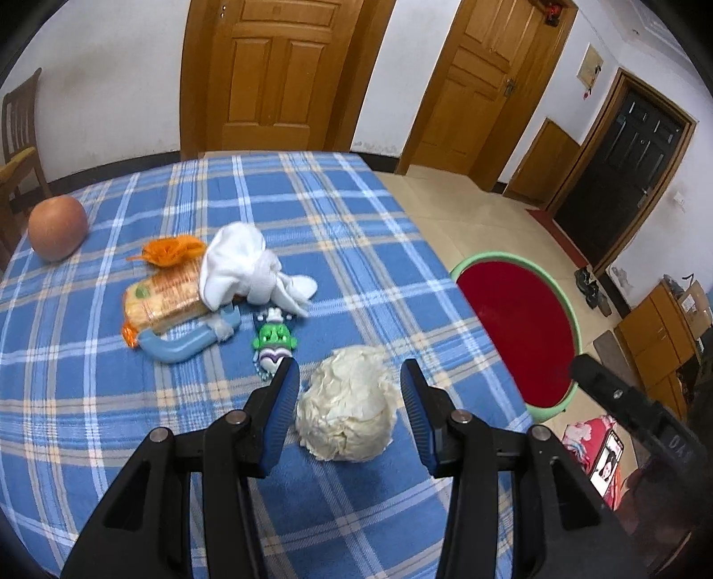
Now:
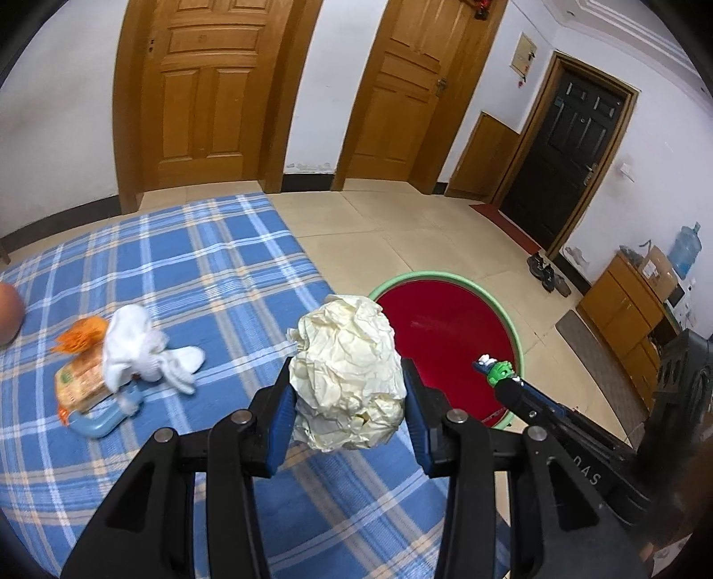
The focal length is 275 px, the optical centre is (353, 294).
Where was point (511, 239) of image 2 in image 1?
[561, 249]
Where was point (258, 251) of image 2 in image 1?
[361, 203]
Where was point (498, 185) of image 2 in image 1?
[555, 194]
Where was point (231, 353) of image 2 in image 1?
[341, 289]
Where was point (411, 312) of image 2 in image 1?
[485, 291]
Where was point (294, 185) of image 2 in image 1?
hidden
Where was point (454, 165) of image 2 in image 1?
[515, 166]
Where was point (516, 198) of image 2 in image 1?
[571, 210]
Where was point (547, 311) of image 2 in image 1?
[587, 326]
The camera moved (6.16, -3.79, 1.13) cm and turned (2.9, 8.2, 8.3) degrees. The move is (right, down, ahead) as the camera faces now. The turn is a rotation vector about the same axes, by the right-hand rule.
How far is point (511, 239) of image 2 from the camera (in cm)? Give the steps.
In image 1: (561, 249)
Lens distortion: too large to triangulate
Depth by eye ~ 211.6 cm
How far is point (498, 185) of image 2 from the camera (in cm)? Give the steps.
In image 1: (555, 194)
Lens distortion: too large to triangulate
Depth by eye ~ 249.1 cm
